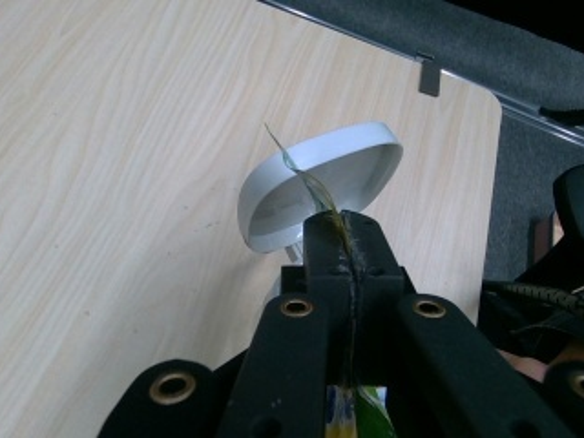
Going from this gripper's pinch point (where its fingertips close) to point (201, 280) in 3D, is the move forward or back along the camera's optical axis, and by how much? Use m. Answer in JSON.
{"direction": "forward", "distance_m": 0.188}

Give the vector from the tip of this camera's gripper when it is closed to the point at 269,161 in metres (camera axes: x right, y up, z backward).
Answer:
(-0.021, 0.029, -0.033)

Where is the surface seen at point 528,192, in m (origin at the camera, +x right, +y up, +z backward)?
(0.721, 0.080, -1.182)

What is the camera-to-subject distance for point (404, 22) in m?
1.363

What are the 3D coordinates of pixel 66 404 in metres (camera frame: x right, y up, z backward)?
(-0.146, -0.120, -0.258)

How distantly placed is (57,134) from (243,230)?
24.3cm

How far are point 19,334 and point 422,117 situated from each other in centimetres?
38.4

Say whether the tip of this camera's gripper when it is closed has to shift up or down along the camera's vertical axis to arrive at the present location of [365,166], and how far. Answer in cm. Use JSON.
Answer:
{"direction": "up", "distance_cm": 3.1}

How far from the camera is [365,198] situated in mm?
206

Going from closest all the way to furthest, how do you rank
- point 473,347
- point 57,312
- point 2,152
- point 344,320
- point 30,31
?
1. point 473,347
2. point 344,320
3. point 57,312
4. point 2,152
5. point 30,31

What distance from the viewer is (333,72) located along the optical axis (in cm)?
40.0

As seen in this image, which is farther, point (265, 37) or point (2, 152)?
point (265, 37)

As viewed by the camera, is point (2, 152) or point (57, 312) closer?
point (57, 312)

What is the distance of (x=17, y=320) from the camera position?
0.273m

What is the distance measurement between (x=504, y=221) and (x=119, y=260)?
1.121m

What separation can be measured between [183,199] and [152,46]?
164 millimetres

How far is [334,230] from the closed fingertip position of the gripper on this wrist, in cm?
0.5

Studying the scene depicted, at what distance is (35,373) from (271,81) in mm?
302

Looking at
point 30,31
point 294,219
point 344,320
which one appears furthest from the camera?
point 30,31

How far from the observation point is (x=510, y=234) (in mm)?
1119

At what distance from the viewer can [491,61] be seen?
4.486 ft

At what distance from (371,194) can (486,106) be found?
0.289m

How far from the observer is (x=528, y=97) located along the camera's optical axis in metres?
1.330

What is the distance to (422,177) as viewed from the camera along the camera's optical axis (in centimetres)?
36.8

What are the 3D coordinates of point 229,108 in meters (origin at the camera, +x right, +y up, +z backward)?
(-0.057, 0.101, -0.364)

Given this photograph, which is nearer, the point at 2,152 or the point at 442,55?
the point at 2,152

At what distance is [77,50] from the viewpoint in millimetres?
364
